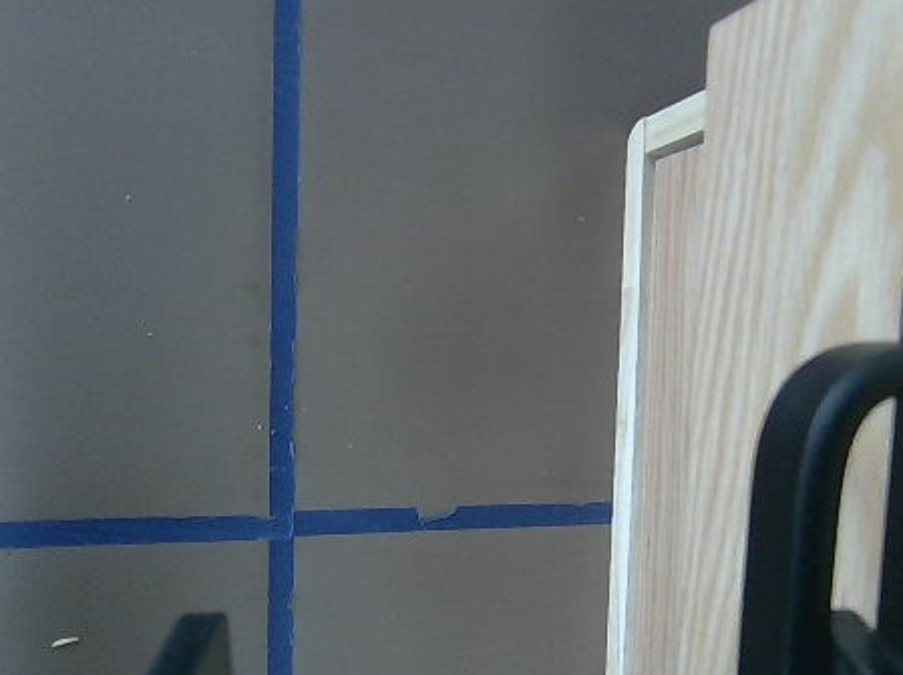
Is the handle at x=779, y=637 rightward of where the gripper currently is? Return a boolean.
True
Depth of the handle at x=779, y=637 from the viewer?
Roughly 13.6cm.
